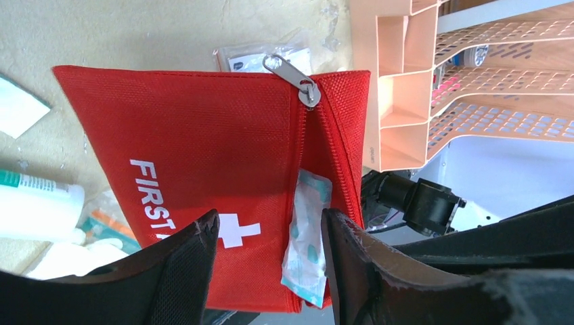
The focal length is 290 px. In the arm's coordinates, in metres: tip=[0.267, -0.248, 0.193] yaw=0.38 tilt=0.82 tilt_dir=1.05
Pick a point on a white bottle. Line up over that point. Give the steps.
White bottle: at (40, 202)
Where the gripper would land: (271, 211)
Offset right in the picture ~ -0.094 m
Offset up in the picture ~ -0.020 m (measured parallel to the ground, though from here the point appears above the landing spot)
Picture right, in the arm's axes = (cos(yaw), sin(yaw)) = (cos(0.38), sin(0.38)) = (0.929, 0.371)
Picture up, in the arm's axes = (-sin(yaw), cos(yaw)) = (-0.371, 0.929)
Move = offset right * picture right + offset up * picture up = -0.094 * (0.929, 0.371) + (-0.020) * (-0.371, 0.929) = (-0.080, -0.053) m
New position = tip + move = (0.267, -0.248) + (-0.080, -0.053) = (0.187, -0.301) m
Distance to move = sqrt((-0.080)**2 + (-0.053)**2) = 0.096 m
Lined up to begin with (within 0.02 m)? 0.096 >= 0.02, so no
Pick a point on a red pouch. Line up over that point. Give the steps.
Red pouch: at (206, 138)
Where the gripper would land: (271, 211)
Offset right in the picture ~ -0.026 m
Offset up in the picture ~ 0.042 m
Picture right, in the arm's axes = (cos(yaw), sin(yaw)) = (cos(0.38), sin(0.38)) = (0.929, 0.371)
Picture up, in the arm's axes = (-sin(yaw), cos(yaw)) = (-0.371, 0.929)
Move = offset right * picture right + offset up * picture up = -0.026 * (0.929, 0.371) + 0.042 * (-0.371, 0.929) = (-0.040, 0.029) m
New position = tip + move = (0.267, -0.248) + (-0.040, 0.029) = (0.227, -0.219) m
Distance to move = sqrt((-0.040)**2 + 0.029**2) = 0.049 m
Lined up to begin with (within 0.02 m)? 0.049 >= 0.02, so no
